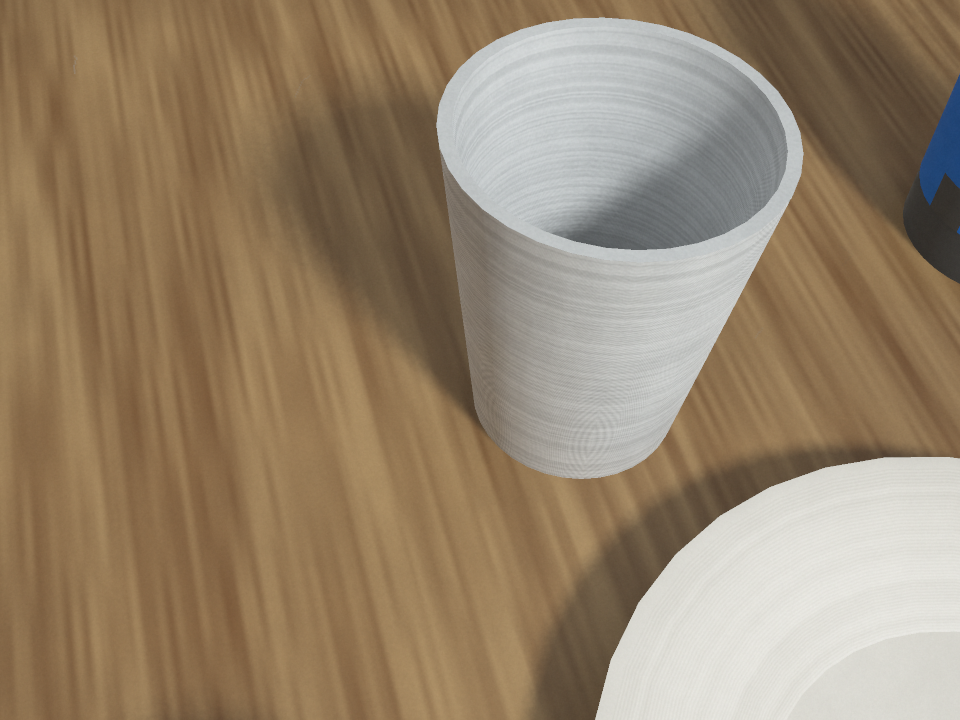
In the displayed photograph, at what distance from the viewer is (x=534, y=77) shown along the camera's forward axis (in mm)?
266

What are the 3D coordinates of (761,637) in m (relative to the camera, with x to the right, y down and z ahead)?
(0.059, 0.058, 0.258)

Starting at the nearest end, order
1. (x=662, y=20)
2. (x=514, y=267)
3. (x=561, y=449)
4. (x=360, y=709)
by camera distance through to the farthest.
(x=514, y=267) < (x=360, y=709) < (x=561, y=449) < (x=662, y=20)

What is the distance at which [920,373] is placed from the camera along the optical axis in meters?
0.318

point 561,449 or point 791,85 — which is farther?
point 791,85

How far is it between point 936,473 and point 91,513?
0.625 feet

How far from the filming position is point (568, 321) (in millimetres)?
238

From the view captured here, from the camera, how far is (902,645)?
10.44 inches

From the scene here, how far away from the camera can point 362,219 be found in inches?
13.53

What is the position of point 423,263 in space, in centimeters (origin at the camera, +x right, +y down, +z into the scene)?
(-1.5, -2.6, 33.4)

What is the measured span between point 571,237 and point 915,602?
114 mm

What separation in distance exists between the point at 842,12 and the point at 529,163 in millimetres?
188

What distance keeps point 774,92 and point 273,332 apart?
0.454ft

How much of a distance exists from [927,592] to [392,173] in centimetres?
18.3

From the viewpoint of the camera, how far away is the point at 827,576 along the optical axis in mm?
267

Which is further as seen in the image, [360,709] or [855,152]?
[855,152]

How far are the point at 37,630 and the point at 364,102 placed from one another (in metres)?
0.185

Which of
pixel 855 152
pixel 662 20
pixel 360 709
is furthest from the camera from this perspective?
pixel 662 20

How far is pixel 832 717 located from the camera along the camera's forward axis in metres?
0.254

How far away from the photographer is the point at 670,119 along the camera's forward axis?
27.3 cm

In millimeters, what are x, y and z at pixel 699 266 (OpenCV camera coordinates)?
(40, -17, 224)

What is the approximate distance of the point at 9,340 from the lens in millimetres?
311
